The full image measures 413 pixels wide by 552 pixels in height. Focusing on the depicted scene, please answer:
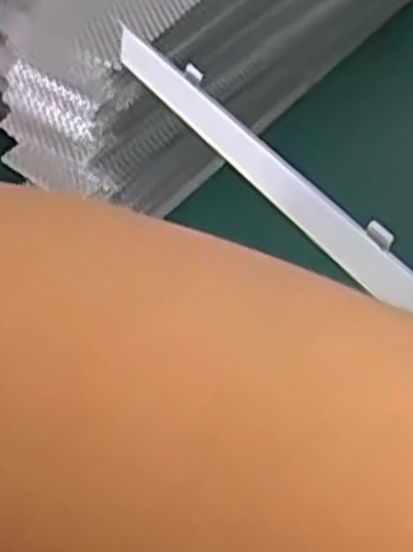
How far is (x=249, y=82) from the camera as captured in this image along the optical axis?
57.8 centimetres

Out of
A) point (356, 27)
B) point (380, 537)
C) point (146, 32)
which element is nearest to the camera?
point (380, 537)

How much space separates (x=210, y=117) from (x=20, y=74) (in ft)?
0.685

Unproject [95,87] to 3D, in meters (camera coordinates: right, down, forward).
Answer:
(-0.056, -0.094, 0.476)

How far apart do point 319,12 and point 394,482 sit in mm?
474

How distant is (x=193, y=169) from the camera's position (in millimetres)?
580

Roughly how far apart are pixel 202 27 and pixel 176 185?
10.0cm

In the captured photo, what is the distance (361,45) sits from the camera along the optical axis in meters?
0.674

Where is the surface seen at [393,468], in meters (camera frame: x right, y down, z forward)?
(0.036, 0.037, 0.181)

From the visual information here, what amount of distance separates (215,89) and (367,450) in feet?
1.312

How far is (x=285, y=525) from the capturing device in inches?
7.21

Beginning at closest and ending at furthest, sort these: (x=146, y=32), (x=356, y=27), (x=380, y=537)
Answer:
(x=380, y=537), (x=146, y=32), (x=356, y=27)

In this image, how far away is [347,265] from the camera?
28.3 cm

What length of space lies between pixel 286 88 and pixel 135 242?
1.466 feet

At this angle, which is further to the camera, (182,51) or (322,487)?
(182,51)

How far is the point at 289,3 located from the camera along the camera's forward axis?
1.896 feet

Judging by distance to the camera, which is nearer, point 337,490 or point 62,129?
point 337,490

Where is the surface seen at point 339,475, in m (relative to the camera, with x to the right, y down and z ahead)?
(0.026, 0.039, 0.183)

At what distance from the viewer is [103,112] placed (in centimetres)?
48.9

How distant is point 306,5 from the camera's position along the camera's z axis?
0.594m

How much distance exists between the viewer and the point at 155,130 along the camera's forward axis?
1.749 ft

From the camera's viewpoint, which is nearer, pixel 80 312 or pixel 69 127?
pixel 80 312
